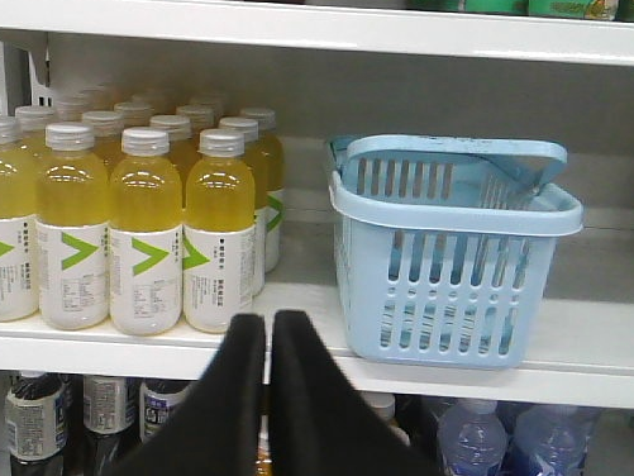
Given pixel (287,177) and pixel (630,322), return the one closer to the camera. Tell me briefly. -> Should be pixel (630,322).
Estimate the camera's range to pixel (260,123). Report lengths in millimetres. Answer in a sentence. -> I'd estimate 639 millimeters.
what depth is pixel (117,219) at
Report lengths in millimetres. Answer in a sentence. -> The depth is 529 millimeters.
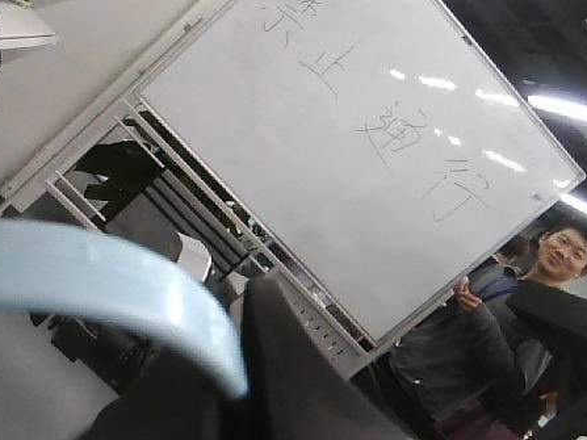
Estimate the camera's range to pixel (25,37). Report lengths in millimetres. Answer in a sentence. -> I'd estimate 1711 millimeters.
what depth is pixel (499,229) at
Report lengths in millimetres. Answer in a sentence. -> The depth is 2197 millimeters.
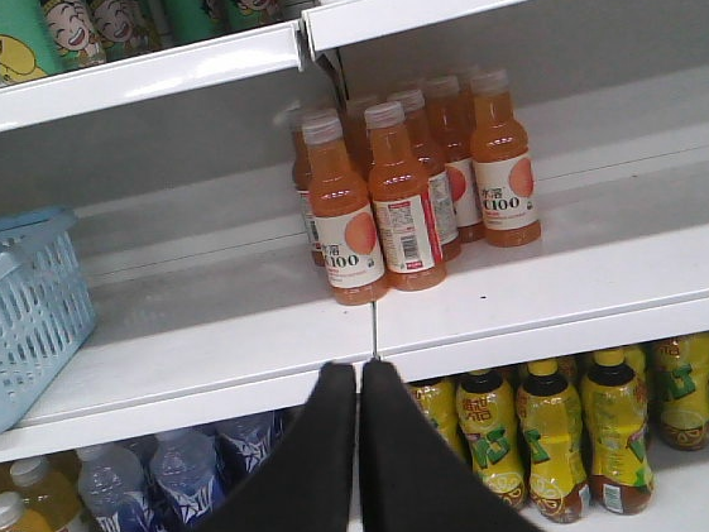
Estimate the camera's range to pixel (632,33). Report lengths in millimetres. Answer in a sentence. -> I'd estimate 781 millimeters.
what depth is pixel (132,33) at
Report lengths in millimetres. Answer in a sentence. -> The depth is 672 millimeters.
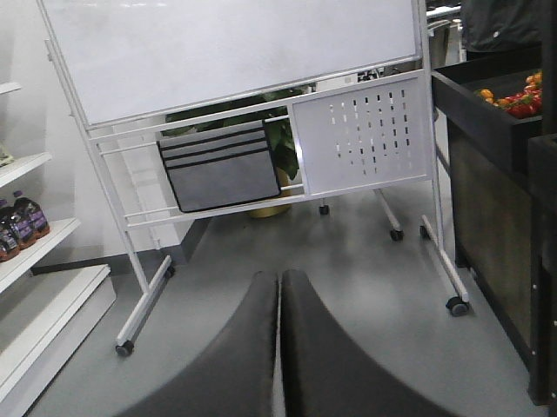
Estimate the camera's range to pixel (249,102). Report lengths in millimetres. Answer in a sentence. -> I'd estimate 1574 millimeters.
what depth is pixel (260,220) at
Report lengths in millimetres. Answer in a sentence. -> The depth is 2461 millimeters.
